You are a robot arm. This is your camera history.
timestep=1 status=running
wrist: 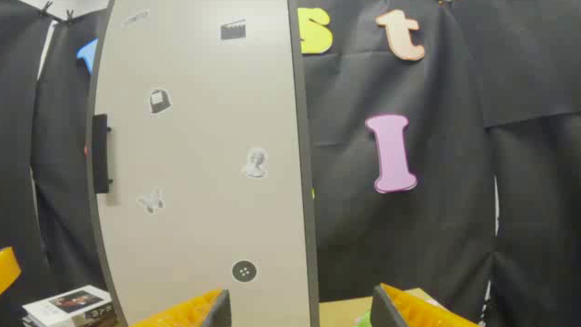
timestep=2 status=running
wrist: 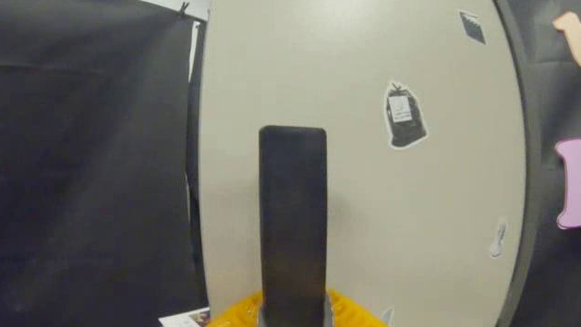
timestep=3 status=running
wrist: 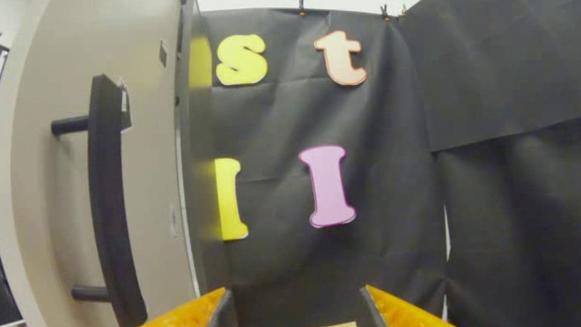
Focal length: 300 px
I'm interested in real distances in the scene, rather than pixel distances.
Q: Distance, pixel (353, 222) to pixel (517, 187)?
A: They're about 20.7 inches apart.
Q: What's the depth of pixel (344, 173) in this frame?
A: Depth: 37.1 inches.
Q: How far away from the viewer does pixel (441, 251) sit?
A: About 35.0 inches.
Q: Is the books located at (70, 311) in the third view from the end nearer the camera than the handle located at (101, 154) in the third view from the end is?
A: No
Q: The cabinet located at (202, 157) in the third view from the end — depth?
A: About 18.2 inches from the camera.
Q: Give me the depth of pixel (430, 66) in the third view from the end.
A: About 39.6 inches from the camera.
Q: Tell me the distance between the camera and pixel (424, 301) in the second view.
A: The camera is 5.2 inches from pixel (424, 301) in the second view.
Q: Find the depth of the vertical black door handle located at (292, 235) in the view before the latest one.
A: Depth: 4.5 inches.
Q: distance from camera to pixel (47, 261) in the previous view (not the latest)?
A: Looks like 13.0 inches.
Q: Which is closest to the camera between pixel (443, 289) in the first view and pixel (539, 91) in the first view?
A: Pixel (539, 91) in the first view, I think.
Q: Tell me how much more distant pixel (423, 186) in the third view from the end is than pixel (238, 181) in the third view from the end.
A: It's 22.3 inches deeper.
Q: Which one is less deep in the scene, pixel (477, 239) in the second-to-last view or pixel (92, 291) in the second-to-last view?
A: Pixel (477, 239) in the second-to-last view is nearer the lens.
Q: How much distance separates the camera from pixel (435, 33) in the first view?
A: 39.8 inches from the camera.
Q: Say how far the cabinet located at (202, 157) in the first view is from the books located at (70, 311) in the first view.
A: I get 24.5 inches.
